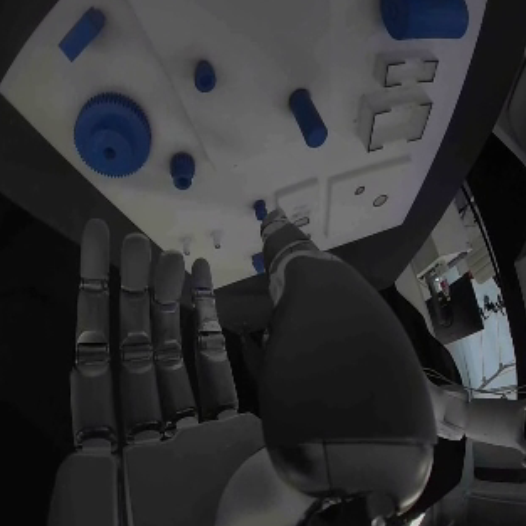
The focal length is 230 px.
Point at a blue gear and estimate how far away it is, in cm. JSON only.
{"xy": [110, 133], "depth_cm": 13.1}
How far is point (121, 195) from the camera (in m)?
0.205
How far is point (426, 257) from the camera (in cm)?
130.6
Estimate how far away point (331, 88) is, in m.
0.150
